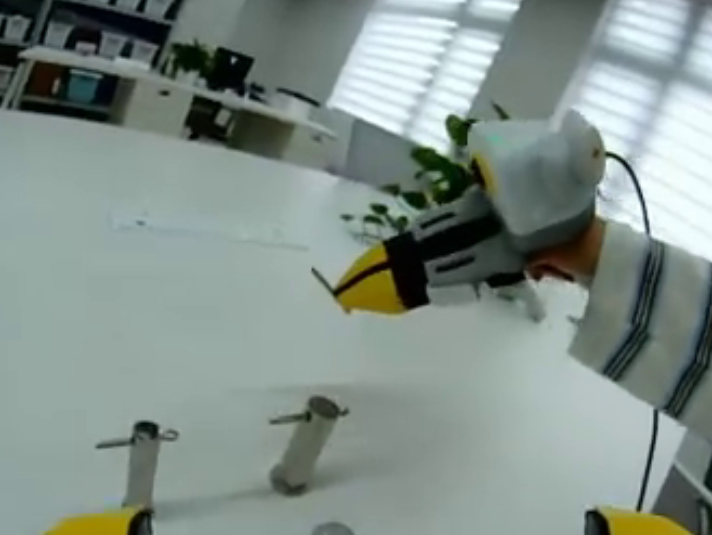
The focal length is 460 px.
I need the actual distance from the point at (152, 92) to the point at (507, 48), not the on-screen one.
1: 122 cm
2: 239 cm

2

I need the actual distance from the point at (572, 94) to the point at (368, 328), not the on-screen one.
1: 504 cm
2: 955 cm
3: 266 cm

3

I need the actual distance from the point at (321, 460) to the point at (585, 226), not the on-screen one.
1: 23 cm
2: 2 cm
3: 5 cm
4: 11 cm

1

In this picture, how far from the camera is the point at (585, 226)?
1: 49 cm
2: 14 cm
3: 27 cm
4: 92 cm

3

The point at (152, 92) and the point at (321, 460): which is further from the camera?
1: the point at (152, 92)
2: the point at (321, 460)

1

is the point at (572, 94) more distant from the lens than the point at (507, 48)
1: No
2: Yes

1

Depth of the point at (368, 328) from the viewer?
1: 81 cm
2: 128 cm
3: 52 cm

3

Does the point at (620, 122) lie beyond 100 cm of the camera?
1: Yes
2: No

1

